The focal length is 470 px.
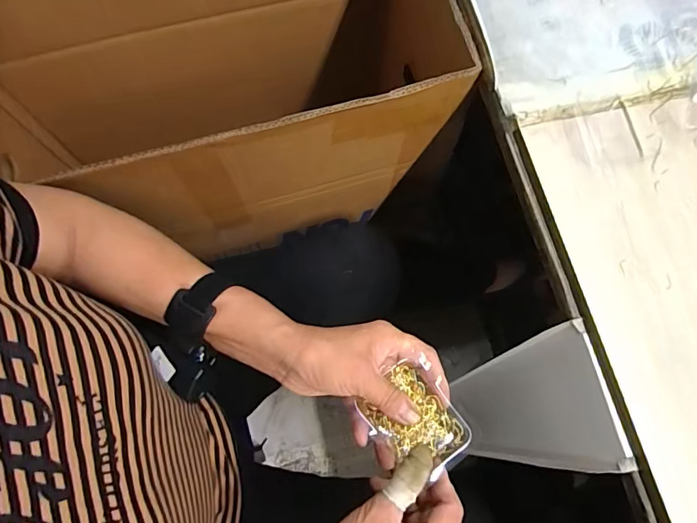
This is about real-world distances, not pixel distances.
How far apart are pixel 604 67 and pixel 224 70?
555 mm

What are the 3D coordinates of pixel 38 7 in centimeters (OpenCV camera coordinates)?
(-38.9, -31.9, 58.6)

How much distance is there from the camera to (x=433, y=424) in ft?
1.186

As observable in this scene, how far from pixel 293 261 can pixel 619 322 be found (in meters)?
0.356

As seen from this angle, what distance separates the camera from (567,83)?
447 millimetres

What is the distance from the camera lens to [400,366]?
372 mm

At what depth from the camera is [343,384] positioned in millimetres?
341

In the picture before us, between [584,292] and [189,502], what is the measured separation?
0.345m

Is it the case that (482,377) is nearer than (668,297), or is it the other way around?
(668,297)

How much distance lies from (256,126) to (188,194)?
13.1 cm

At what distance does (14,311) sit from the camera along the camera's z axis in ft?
0.827

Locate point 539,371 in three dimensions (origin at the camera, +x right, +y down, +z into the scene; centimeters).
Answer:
(16.4, 9.5, 40.0)

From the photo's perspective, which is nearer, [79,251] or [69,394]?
[69,394]

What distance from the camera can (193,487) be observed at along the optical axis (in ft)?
1.130

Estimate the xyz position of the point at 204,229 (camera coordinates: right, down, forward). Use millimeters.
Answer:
(-186, -42, 605)

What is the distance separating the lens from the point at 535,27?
1.529 ft

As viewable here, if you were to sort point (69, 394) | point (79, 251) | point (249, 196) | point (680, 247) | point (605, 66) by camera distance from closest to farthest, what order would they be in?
point (69, 394) < point (79, 251) < point (680, 247) < point (605, 66) < point (249, 196)

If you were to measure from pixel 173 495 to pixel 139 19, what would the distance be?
618 millimetres

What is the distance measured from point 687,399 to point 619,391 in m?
0.047

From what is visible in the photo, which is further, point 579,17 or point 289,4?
point 289,4

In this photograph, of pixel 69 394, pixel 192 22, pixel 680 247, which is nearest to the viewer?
pixel 69 394

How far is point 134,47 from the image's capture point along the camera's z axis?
678mm

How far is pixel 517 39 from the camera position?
0.461m
